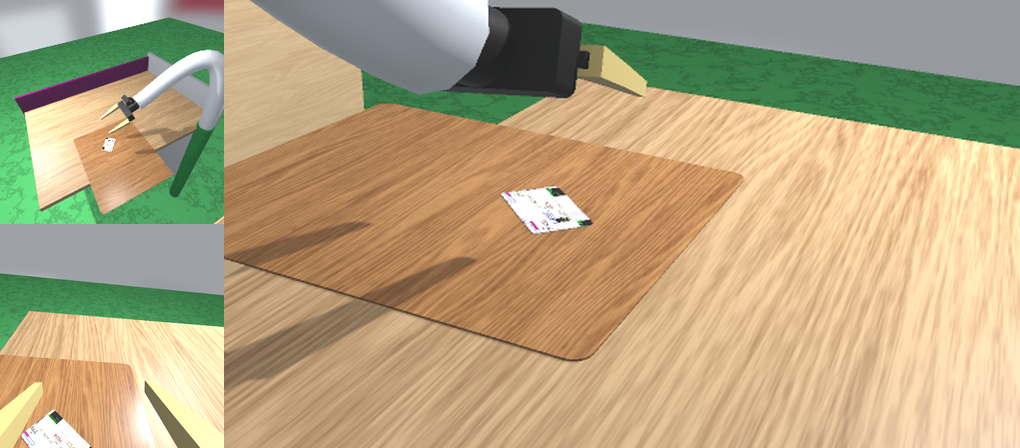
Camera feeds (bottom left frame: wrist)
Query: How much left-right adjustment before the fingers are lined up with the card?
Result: 0.053 meters left
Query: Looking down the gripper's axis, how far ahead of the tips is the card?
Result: 0.057 meters
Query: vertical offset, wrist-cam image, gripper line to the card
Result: 0.095 meters down
